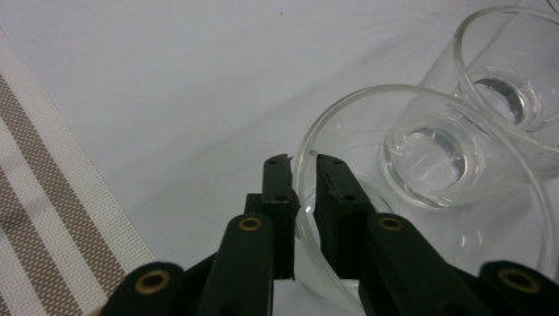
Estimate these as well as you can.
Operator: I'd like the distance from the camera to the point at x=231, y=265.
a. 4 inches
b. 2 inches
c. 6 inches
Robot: b
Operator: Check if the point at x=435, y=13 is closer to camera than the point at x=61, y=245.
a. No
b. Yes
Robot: a
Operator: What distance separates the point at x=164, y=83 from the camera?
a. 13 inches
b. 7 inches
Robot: b
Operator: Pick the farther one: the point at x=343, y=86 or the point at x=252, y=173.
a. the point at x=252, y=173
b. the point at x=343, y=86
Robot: b
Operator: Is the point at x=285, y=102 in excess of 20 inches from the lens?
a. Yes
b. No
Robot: b
